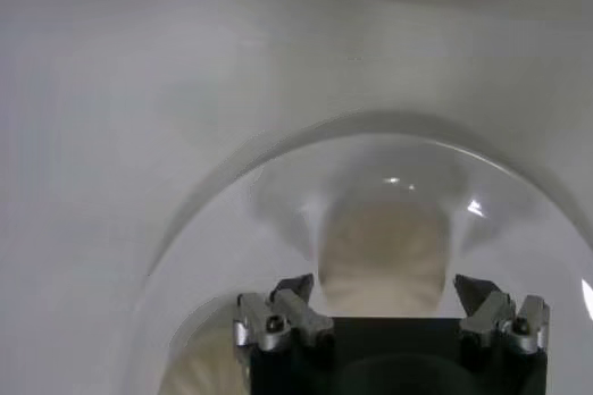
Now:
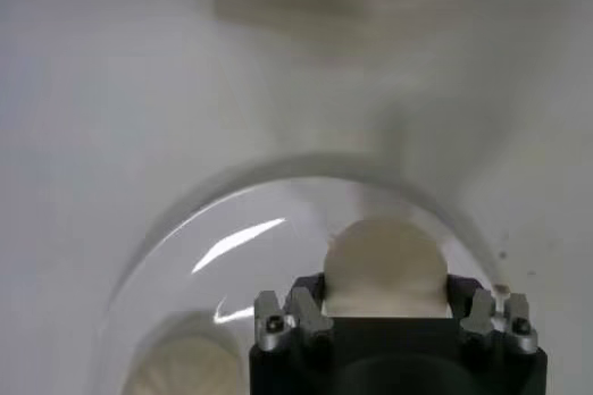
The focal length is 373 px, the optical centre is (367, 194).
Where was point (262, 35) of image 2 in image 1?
out of view
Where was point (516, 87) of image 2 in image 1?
out of view
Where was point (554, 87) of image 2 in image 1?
out of view
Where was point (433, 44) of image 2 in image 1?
out of view
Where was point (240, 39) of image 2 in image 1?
out of view
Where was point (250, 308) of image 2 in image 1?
hidden
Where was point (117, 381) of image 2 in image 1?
[150, 376]
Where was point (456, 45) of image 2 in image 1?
out of view
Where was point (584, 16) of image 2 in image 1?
out of view
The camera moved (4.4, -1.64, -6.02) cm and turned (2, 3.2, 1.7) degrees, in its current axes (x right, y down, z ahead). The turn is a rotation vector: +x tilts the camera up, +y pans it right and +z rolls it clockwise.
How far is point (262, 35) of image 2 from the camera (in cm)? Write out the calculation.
Match in image 1: out of view, so can't triangulate
Estimated depth ≈ 31.9 cm
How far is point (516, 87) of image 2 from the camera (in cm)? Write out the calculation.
Match in image 1: out of view, so can't triangulate
Estimated depth ≈ 34.3 cm
